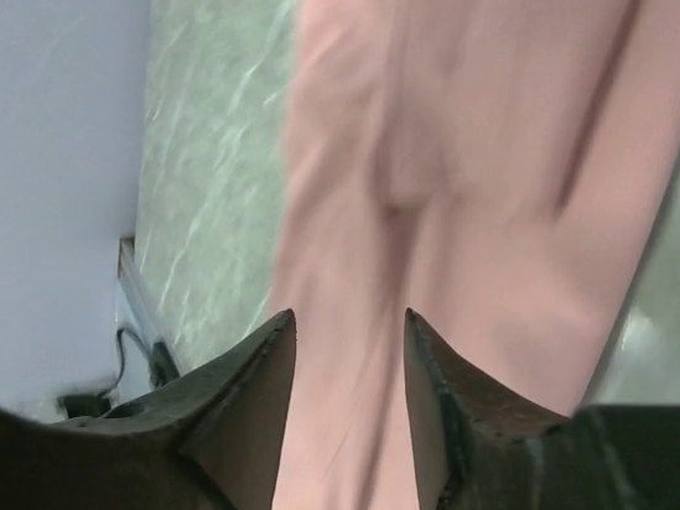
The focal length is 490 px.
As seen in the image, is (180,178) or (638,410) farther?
(180,178)

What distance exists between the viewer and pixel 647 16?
14.4 cm

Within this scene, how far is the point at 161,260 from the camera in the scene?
58.2cm

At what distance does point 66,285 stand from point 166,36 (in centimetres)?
41.4

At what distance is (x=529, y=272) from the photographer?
183mm

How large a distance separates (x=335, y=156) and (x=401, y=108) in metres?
0.050

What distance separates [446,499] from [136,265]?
2.217 feet

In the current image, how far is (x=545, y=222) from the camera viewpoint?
178 mm

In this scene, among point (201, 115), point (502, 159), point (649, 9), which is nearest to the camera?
point (649, 9)

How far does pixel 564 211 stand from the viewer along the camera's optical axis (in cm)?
17.1

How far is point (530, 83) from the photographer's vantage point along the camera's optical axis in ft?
0.582

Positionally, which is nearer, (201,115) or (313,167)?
(313,167)

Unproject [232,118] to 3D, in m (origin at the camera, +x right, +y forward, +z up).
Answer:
(-0.084, 0.388, 0.107)

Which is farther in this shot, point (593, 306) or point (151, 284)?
point (151, 284)

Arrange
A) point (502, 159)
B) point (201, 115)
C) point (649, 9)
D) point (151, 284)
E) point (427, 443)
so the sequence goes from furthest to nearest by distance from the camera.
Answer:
point (151, 284), point (201, 115), point (502, 159), point (649, 9), point (427, 443)

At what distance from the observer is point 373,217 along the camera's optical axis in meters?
0.250

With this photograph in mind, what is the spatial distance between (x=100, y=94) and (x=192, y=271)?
0.262 meters

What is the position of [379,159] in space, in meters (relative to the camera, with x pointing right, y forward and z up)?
(0.020, 0.249, 0.049)

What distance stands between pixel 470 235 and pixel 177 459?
0.167 m

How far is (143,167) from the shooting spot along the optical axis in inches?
23.79

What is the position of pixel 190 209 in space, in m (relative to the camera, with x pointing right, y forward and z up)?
(-0.146, 0.484, 0.044)

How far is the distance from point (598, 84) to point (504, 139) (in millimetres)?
40

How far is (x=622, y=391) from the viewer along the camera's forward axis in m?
0.160
